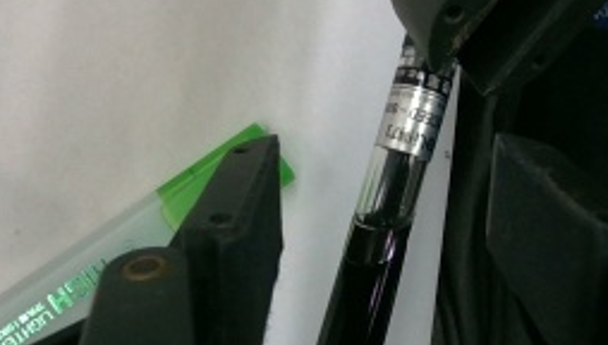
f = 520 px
* **the spot at pixel (417, 180) camera range:** 9.9 centimeters
* **depth diff the spot at pixel (101, 188) - the spot at pixel (226, 317):** 10.5 centimeters
* **line length the spot at pixel (417, 180) to the spot at pixel (467, 221):** 19.5 centimeters
* **lens-to-spot at pixel (424, 130) distance:** 9.7 centimeters
* **the spot at pixel (467, 221) depth value:** 27.9 centimeters
* **measured depth of the spot at pixel (393, 336):** 18.9 centimeters
